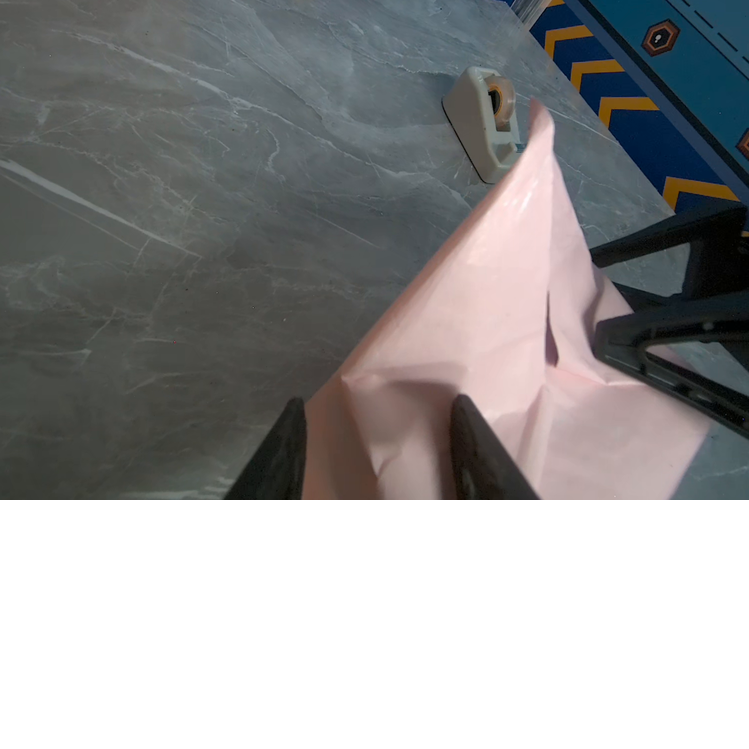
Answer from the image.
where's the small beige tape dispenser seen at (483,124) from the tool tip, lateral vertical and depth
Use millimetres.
right 112 millimeters, up 19 millimeters, forward 293 millimeters

